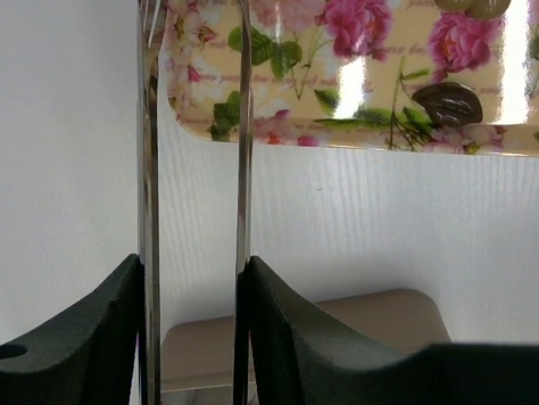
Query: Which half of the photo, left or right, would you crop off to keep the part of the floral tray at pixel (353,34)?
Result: left
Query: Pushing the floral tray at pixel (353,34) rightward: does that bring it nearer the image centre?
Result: no
